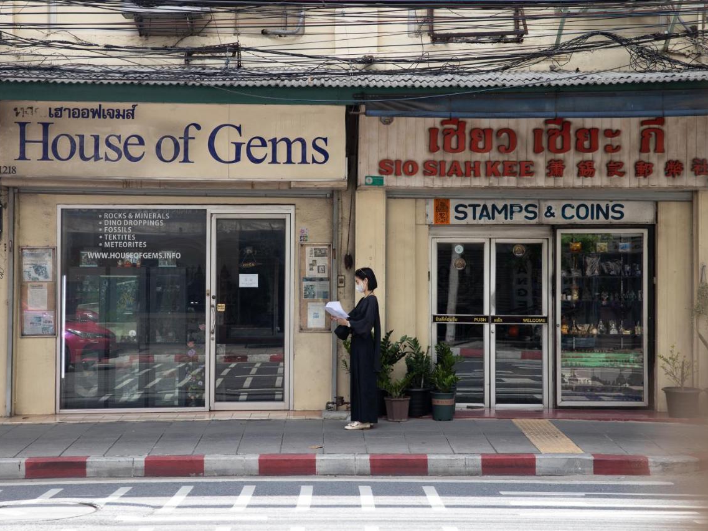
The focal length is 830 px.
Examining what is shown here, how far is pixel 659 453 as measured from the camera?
8532 millimetres

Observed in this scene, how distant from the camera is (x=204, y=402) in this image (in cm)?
1092

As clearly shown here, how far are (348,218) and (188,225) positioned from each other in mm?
2103

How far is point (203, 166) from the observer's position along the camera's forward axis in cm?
1026

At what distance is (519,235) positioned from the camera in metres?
11.1

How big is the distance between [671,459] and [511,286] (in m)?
3.55

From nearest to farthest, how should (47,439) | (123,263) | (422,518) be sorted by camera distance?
1. (422,518)
2. (47,439)
3. (123,263)

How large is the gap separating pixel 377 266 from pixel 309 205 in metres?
1.23

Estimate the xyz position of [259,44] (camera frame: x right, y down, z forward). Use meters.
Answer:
(-1.25, -2.92, 10.92)

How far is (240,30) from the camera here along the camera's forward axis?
35.9 feet

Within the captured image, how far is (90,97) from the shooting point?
9.35 meters

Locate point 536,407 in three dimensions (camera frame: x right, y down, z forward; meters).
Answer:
(2.47, 1.92, 11.21)

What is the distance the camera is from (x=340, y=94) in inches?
376

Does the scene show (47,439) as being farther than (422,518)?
Yes

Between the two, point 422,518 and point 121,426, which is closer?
point 422,518

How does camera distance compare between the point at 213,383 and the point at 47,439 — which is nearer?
the point at 47,439

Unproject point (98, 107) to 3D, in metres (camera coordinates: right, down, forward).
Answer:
(-3.15, -1.95, 10.17)

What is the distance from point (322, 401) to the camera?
10887 millimetres

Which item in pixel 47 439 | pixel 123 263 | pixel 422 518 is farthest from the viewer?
pixel 123 263

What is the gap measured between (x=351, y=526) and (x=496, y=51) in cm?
695

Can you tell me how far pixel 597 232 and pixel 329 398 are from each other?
4203 mm

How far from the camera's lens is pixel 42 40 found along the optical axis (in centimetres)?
1063

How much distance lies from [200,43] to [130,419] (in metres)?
4.96
